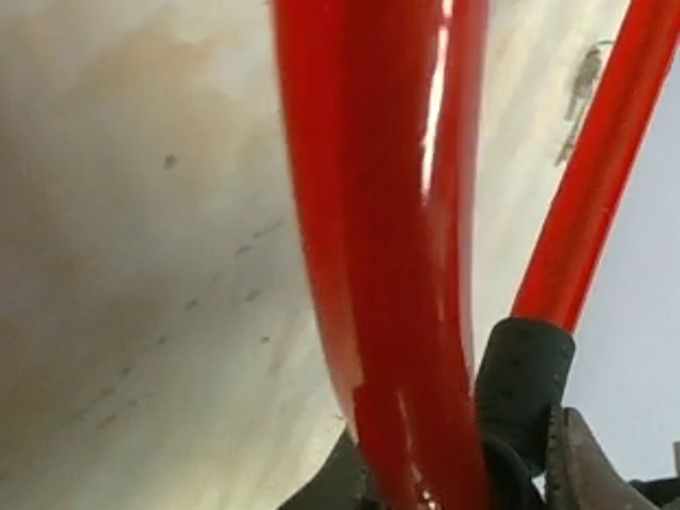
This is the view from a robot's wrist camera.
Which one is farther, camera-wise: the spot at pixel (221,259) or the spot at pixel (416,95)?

spot at pixel (221,259)

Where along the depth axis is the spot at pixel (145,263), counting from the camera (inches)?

4.2

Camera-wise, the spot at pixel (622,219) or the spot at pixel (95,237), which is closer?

spot at pixel (95,237)

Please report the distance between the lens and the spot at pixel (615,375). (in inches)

29.8

